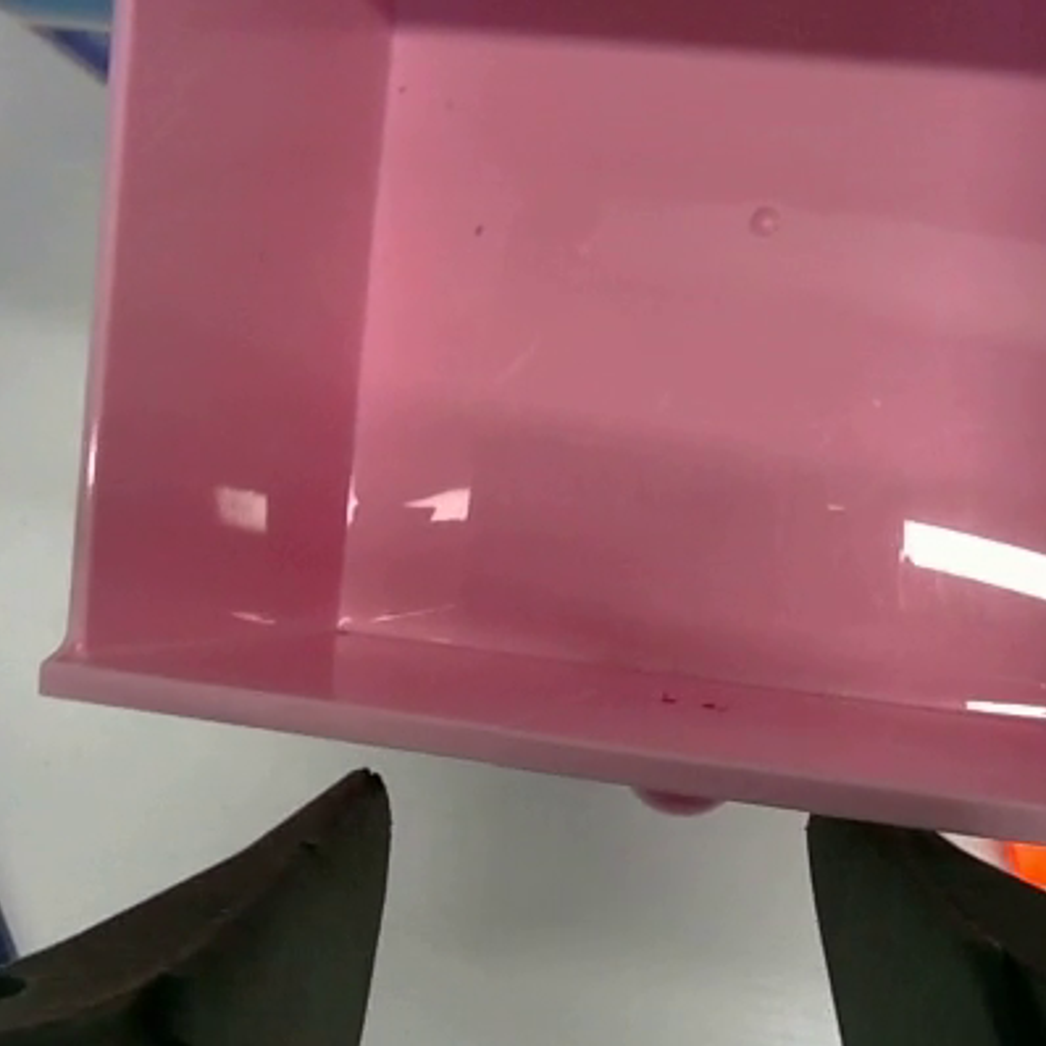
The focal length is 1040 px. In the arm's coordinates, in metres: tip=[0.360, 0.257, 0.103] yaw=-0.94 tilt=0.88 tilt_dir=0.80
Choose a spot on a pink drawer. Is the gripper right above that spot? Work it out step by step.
Pink drawer: at (655, 342)
Where the gripper would land: (638, 768)
Offset right in the picture ≈ 0.004 m
Offset up in the picture ≈ 0.072 m
Picture right, in the arm's axes = (cos(yaw), sin(yaw)) = (cos(-0.94), sin(-0.94)) = (0.590, -0.808)
Picture up, in the arm's axes = (-sin(yaw), cos(yaw)) = (0.808, 0.590)
Move = offset right × picture right + offset up × picture up = 0.004 × (0.590, -0.808) + 0.072 × (0.808, 0.590) = (0.061, 0.039) m
Target = tip + move = (0.360, 0.257) + (0.061, 0.039) = (0.421, 0.296) m
Length of the move = √(0.061² + 0.039²) = 0.072 m
Lined up (within 0.02 m)? 0.072 ≥ 0.02, so no
